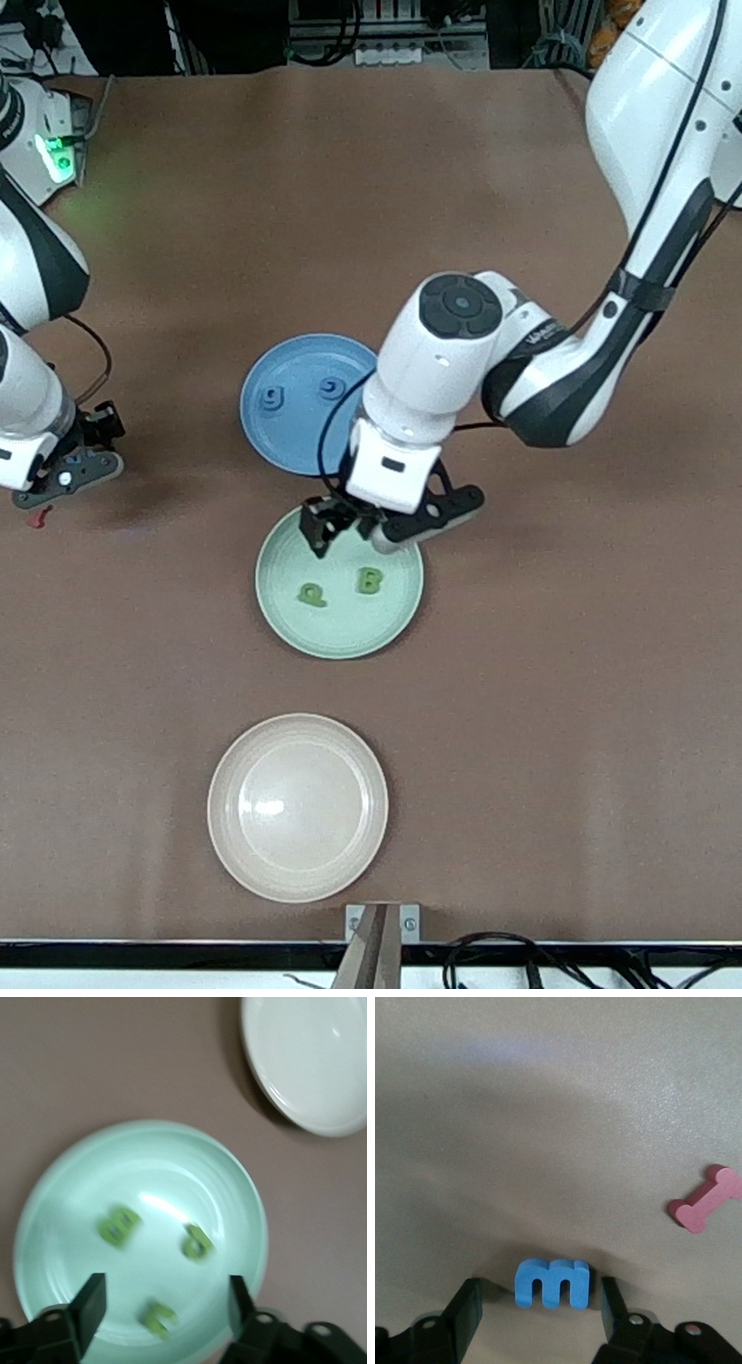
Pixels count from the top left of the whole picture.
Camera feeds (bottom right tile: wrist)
[INFO] gripper centering move for the red letter at (x=706, y=1199): 76 mm right and 55 mm up
[INFO] the blue letter at (x=551, y=1283) lateral displacement from the jaws: 7 mm right
[INFO] the blue letter at (x=551, y=1283) height off gripper centerline, wrist view: 13 mm up
